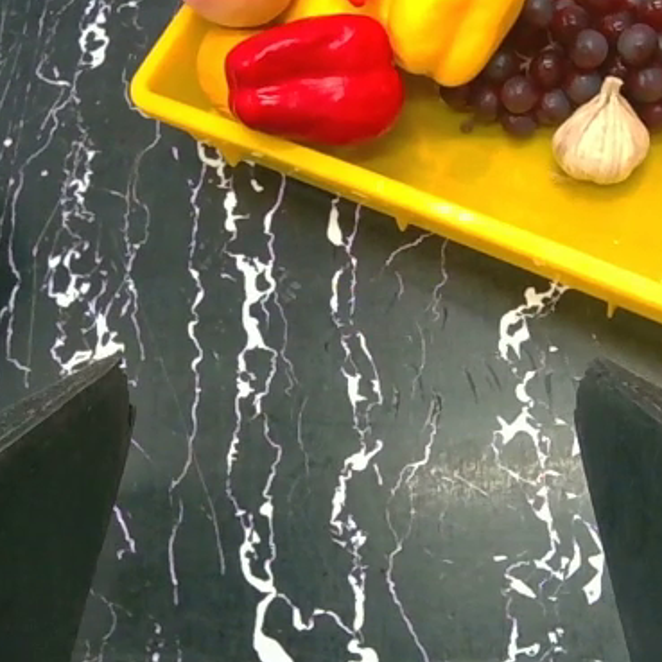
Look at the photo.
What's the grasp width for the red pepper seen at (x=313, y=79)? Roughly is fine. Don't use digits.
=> nine centimetres
